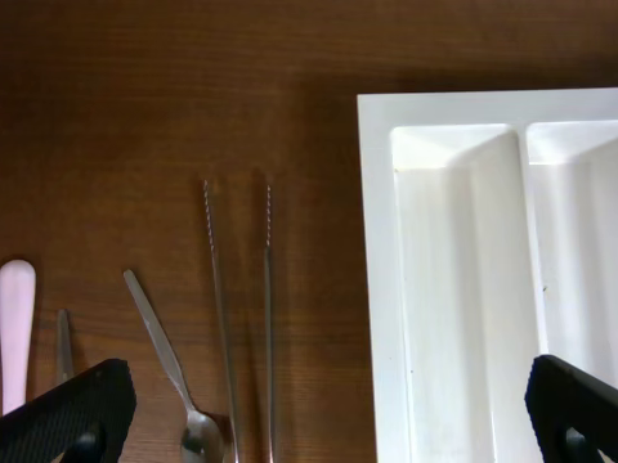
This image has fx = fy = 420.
Which of the spoon at 201,441 or the thin utensil at 213,245 sits with a smaller gap to the image's lower border?

the spoon

If a vertical line through the gripper splits the frame and I delete the piece lacking the thin utensil at 213,245, is it the right or left piece that gets deleted?

right

